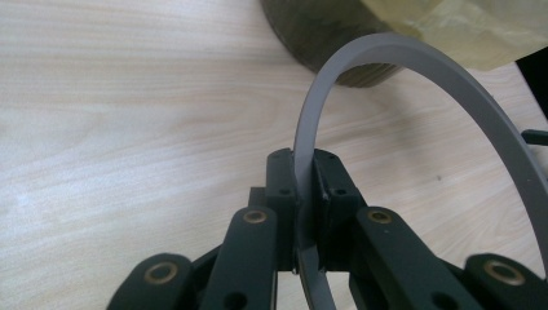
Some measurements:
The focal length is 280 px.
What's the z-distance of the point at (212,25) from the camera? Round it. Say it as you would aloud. Twenty-two centimetres
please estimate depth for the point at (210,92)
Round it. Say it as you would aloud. Twenty centimetres
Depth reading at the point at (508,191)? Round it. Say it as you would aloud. Thirty-six centimetres
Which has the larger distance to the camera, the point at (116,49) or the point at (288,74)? The point at (288,74)
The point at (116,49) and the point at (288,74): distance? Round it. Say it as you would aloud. Thirteen centimetres
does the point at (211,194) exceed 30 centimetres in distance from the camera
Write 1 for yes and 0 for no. 0
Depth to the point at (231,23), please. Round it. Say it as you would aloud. Twenty-three centimetres
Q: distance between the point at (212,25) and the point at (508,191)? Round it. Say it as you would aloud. Forty-one centimetres
